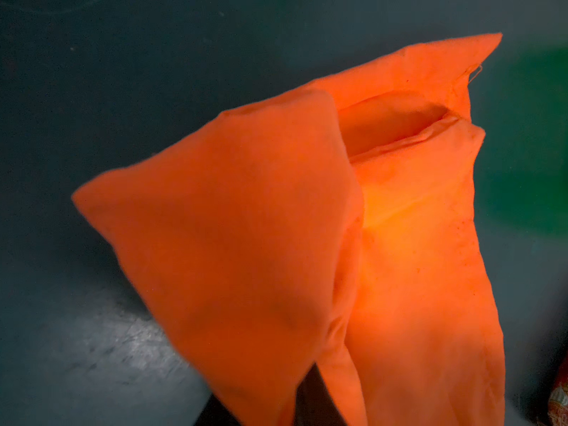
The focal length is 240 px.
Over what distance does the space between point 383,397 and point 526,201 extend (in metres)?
0.228

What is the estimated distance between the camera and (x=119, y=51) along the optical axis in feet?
0.315

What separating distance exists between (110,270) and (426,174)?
0.180 metres

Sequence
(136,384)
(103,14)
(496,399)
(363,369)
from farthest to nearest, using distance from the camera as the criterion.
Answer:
(496,399), (363,369), (136,384), (103,14)

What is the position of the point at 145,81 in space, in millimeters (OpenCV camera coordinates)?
(-62, -55, 101)

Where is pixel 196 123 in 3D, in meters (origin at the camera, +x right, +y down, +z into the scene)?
(-0.043, -0.041, 0.113)

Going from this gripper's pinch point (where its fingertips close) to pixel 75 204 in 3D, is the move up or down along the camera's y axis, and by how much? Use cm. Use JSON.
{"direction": "up", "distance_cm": 5.2}

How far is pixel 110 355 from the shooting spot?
110mm

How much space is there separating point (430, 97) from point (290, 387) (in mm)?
168

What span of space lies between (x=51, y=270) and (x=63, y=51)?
0.276 ft

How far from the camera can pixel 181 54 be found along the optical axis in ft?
0.347

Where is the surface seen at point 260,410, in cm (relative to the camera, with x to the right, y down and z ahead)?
(-0.6, 4.7, 6.1)

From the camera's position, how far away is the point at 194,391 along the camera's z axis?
0.424 ft

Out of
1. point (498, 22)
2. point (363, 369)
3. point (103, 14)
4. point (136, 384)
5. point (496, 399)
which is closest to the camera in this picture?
point (103, 14)

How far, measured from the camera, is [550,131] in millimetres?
249

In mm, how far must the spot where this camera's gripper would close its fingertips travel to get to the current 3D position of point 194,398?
73

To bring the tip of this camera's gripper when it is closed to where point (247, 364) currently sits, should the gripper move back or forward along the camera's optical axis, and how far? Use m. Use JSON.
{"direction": "back", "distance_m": 0.021}

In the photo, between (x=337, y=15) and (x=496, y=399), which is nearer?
(x=337, y=15)

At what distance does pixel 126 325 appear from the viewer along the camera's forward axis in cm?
11.1

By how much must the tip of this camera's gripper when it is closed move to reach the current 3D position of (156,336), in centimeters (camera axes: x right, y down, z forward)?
(-6.0, 0.9, 2.1)

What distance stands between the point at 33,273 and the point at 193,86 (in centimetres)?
10.1

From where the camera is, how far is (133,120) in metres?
0.101

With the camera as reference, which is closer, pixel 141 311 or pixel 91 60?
pixel 91 60

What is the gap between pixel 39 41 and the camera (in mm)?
85

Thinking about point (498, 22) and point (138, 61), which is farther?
point (498, 22)

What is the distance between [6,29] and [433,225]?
23.8cm

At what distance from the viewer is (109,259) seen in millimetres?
105
